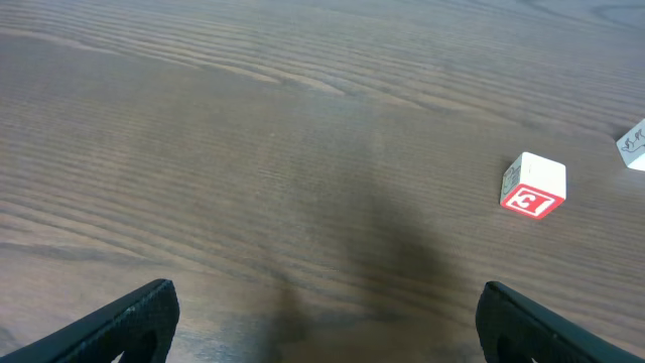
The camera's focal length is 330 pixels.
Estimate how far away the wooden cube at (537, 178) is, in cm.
23.1
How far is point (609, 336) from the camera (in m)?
0.192
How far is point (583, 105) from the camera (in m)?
0.312
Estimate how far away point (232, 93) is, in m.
0.290
